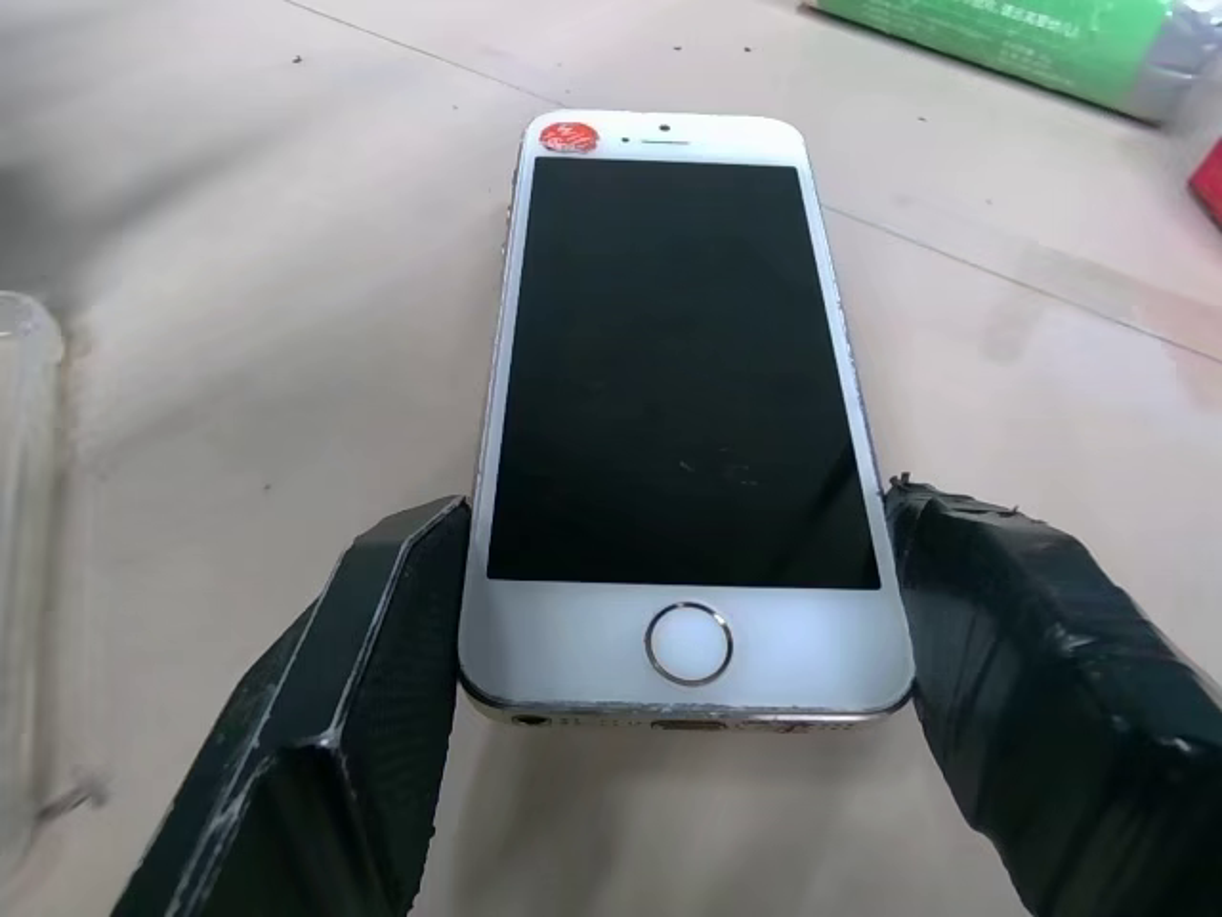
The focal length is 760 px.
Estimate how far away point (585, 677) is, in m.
0.09
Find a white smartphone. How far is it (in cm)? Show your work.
Position in the image: (671, 383)
Edges: (486, 414), (867, 425)
Size in the image = √((867 − 486)² + (425 − 414)²) = 381 px
Actual size ≈ 5.6 cm
Distance = focal length × actual size ÷ size in the image = 760 × 5.6 ÷ 381 = 11.2 cm
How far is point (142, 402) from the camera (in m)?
0.15
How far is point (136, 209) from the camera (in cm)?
18.8
